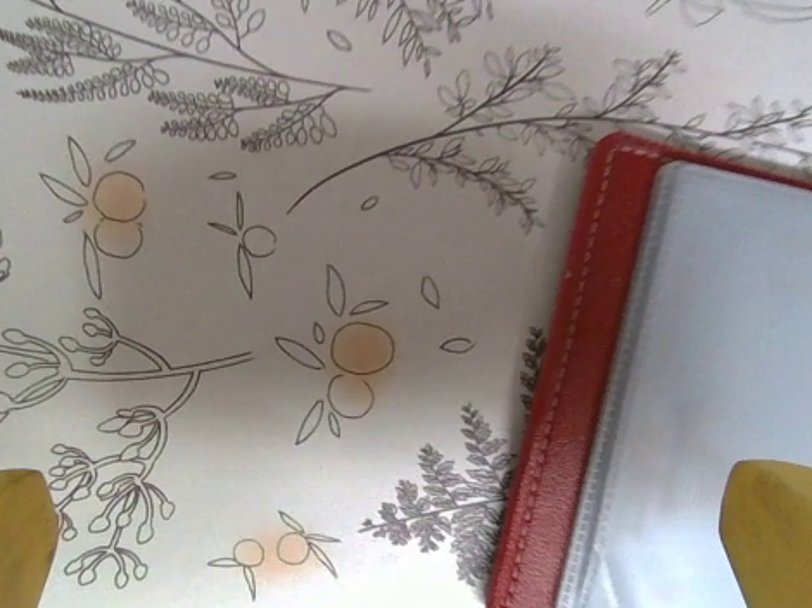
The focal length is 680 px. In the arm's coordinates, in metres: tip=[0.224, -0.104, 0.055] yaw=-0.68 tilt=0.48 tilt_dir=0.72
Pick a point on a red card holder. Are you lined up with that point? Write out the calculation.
Red card holder: pixel (622, 166)
Where the gripper would land: (365, 422)
Offset right in the picture ≈ 0.052 m
Offset up in the picture ≈ 0.051 m
Picture right, in the arm's axes = (cos(yaw), sin(yaw)) = (cos(-0.68), sin(-0.68)) = (0.778, -0.629)
Picture up, in the arm's axes = (-sin(yaw), cos(yaw)) = (0.629, 0.778)
Move = offset right * picture right + offset up * picture up = 0.052 * (0.778, -0.629) + 0.051 * (0.629, 0.778) = (0.073, 0.007) m
New position = tip + move = (0.224, -0.104) + (0.073, 0.007) = (0.297, -0.097) m
Length of the move = sqrt(0.073^2 + 0.007^2) = 0.073 m
Lined up (within 0.02 m)? 0.073 >= 0.02, so no
